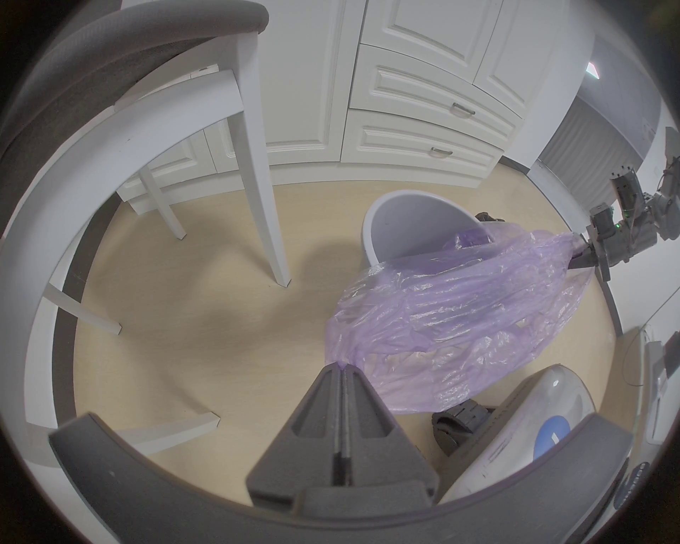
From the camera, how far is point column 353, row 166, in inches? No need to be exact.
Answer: approx. 23 in
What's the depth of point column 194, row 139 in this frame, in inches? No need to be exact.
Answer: approx. 14 in
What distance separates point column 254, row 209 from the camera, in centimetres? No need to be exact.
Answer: approx. 22 cm
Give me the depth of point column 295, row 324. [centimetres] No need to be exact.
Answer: approx. 37 cm
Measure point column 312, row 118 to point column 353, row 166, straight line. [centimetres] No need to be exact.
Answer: approx. 23 cm
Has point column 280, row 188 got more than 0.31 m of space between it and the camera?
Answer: yes
